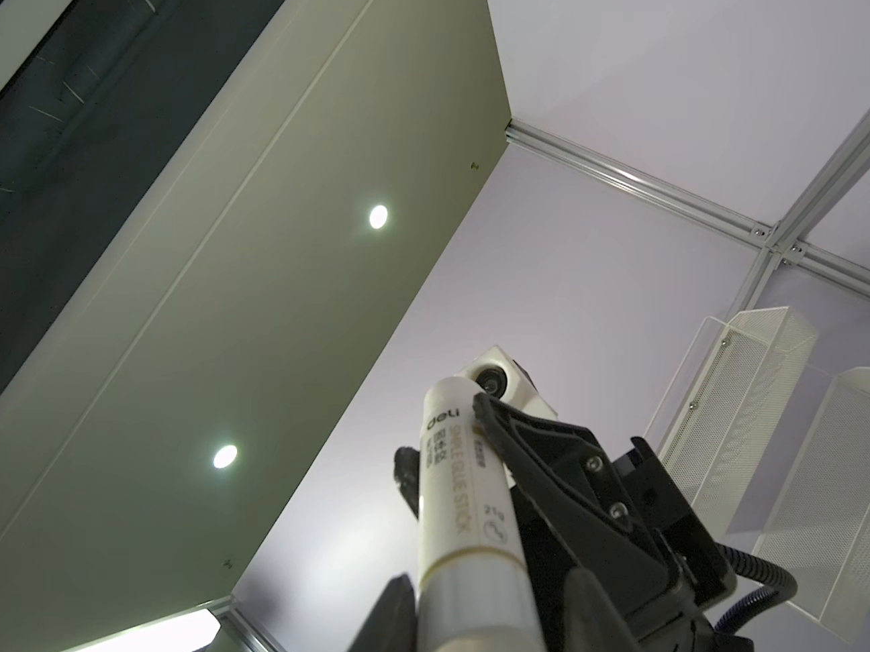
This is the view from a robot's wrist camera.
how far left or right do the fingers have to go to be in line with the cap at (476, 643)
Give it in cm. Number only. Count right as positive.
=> -0.2
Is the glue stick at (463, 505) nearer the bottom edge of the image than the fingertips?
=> no
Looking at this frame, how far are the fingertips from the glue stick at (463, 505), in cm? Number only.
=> 1.9
